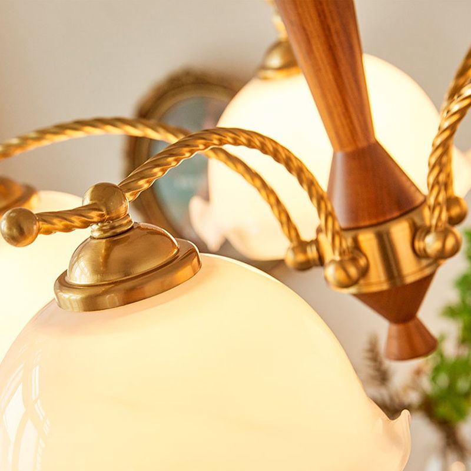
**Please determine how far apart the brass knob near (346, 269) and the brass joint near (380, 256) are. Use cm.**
About 3.8 cm

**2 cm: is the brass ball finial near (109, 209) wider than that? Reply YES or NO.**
YES

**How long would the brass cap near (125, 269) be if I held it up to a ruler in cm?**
About 8.8 cm

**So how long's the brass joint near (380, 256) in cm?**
About 9.1 cm

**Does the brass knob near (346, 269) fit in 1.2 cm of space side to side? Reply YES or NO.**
NO

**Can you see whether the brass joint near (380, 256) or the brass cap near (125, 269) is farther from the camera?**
The brass joint

